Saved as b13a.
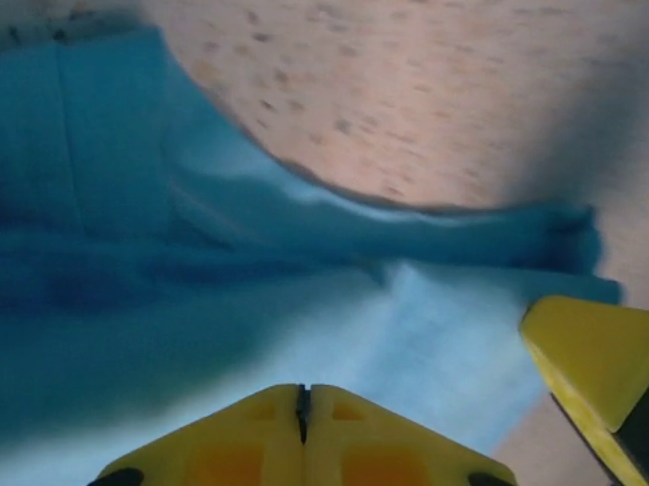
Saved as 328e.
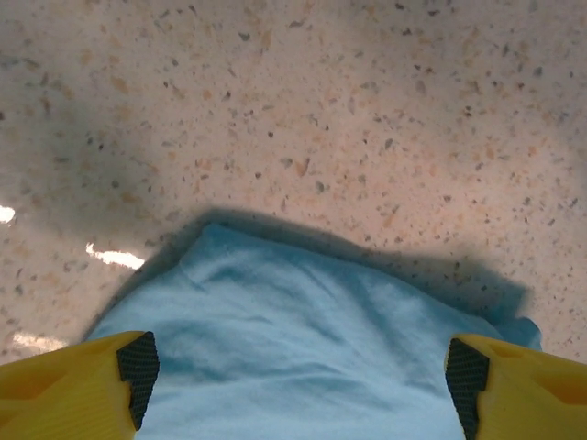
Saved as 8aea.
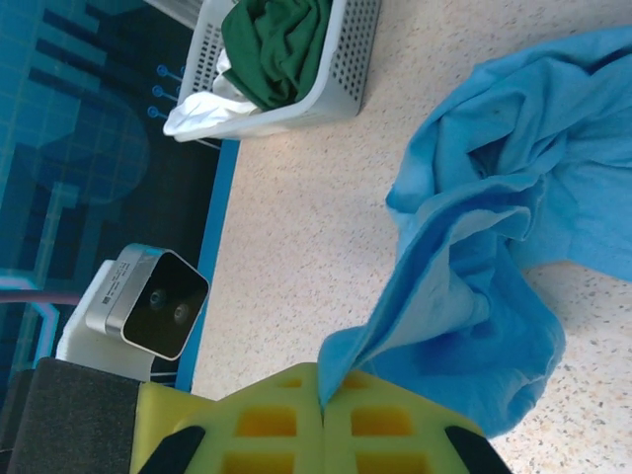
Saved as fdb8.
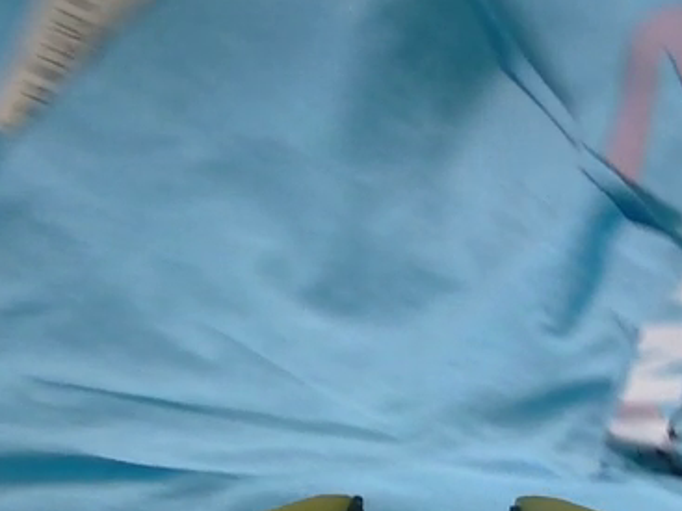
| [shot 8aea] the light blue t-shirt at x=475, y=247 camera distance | 28.1 cm |
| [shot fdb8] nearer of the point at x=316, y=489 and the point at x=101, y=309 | the point at x=101, y=309 |
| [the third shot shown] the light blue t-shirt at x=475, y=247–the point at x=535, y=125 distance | 10.3 cm |
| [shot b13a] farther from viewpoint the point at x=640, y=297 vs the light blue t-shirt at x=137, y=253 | the point at x=640, y=297 |
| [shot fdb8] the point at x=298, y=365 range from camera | 19.0 cm |
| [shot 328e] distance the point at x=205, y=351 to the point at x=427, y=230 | 9.4 cm |
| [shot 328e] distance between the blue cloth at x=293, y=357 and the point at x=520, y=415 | 8.6 cm |
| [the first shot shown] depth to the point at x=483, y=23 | 13.6 cm |
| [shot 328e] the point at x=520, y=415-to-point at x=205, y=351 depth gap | 6.3 cm |
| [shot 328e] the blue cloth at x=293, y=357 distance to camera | 13.7 cm |
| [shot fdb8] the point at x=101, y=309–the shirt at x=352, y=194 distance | 6.4 cm |
